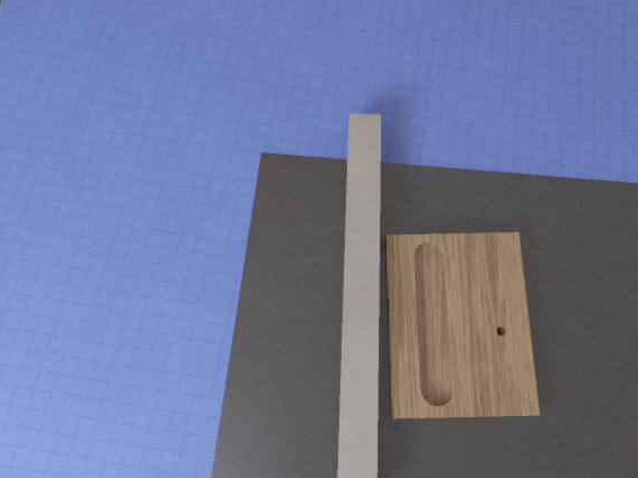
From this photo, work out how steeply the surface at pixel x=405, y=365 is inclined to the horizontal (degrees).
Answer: About 0°
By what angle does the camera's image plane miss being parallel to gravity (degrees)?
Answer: About 76°
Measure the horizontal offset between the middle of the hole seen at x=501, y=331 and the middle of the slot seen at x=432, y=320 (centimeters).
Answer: About 5 cm
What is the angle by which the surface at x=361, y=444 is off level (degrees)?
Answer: About 0°
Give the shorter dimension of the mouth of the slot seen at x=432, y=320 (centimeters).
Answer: About 2 cm
